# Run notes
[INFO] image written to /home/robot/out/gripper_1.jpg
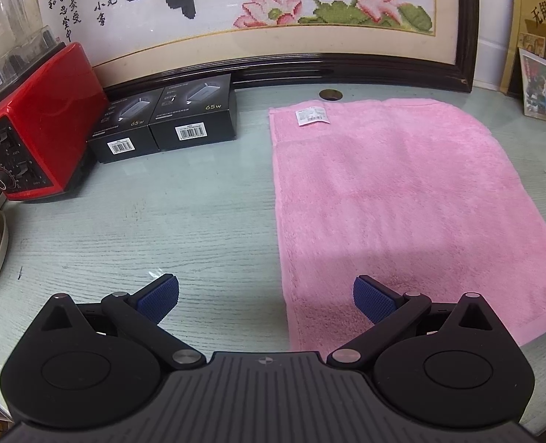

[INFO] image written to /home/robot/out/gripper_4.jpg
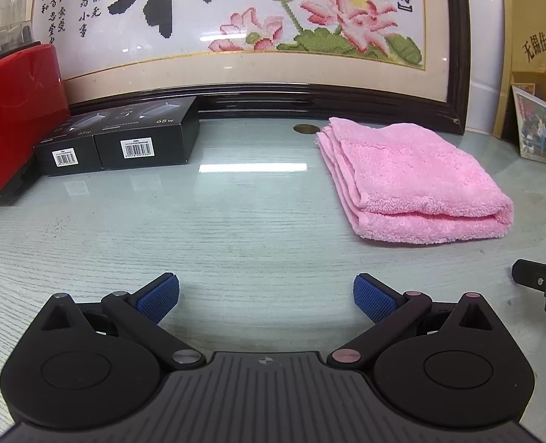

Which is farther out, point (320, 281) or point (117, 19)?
point (117, 19)
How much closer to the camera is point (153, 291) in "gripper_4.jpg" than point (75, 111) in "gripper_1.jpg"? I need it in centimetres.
17.5 centimetres
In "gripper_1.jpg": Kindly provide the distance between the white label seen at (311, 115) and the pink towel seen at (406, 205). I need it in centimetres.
approx. 17.0 centimetres
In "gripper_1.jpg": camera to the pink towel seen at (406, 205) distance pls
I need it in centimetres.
approx. 24.7 centimetres
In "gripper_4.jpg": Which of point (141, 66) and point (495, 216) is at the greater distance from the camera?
point (141, 66)
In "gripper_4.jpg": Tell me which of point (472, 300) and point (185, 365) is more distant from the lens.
point (472, 300)
